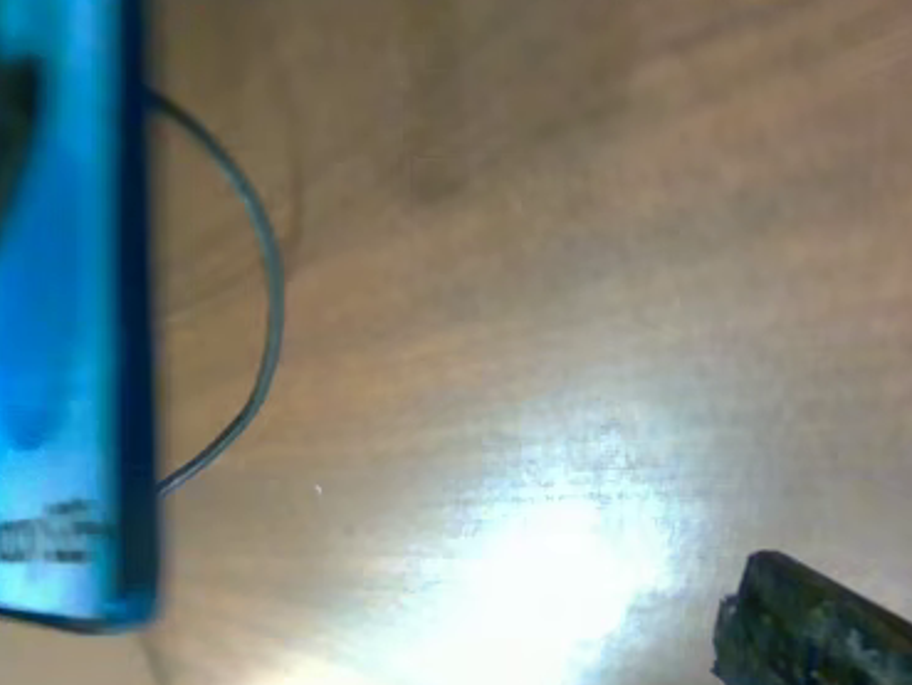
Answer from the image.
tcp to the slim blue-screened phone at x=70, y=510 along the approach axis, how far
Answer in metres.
0.023 m along the approach axis.
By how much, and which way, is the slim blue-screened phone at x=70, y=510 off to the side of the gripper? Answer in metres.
0.042 m to the left, approximately.
